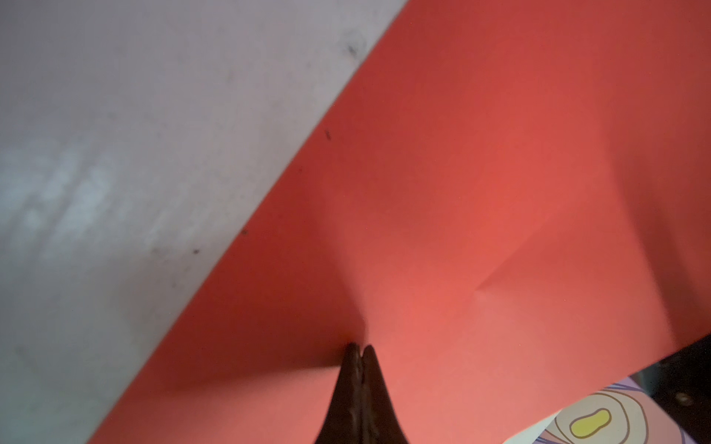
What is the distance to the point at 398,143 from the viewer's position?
2.50 inches

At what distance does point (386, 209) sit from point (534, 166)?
2.02 inches

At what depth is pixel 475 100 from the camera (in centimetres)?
6.5

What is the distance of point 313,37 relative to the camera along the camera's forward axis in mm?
49

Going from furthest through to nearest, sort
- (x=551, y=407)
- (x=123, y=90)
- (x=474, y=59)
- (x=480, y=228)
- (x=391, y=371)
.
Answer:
(x=551, y=407) > (x=391, y=371) > (x=480, y=228) > (x=474, y=59) > (x=123, y=90)

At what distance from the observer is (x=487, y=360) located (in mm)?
126

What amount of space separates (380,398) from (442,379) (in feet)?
0.236

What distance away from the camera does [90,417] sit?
0.061 meters

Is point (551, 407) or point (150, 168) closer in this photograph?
point (150, 168)

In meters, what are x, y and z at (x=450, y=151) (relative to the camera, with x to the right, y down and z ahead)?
(0.026, -0.017, 0.069)

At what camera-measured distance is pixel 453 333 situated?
4.26 inches

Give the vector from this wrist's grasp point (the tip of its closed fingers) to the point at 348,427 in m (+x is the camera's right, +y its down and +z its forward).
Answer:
(-0.002, -0.003, -0.036)

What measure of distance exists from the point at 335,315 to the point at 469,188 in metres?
0.056

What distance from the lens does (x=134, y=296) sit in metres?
0.054

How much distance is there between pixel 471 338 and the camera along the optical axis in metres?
0.114

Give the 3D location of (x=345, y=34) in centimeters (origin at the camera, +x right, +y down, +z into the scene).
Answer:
(-0.2, -3.5, 5.1)

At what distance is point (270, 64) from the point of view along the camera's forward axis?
4.8cm

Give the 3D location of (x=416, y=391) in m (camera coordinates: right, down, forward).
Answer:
(0.029, 0.079, 0.120)

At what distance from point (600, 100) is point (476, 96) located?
0.046 meters

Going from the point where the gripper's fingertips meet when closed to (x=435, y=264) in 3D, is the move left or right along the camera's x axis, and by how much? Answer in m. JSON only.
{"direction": "right", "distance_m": 0.027}

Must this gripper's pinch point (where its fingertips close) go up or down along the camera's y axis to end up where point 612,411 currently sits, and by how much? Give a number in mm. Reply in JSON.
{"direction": "down", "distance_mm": 364}

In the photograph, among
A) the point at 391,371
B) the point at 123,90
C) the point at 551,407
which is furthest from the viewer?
the point at 551,407

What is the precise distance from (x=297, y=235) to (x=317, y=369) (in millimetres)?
52

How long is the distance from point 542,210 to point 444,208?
4.1 cm

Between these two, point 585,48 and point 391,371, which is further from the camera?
point 391,371

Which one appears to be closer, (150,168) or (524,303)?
(150,168)

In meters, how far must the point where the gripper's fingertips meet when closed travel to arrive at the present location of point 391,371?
0.022
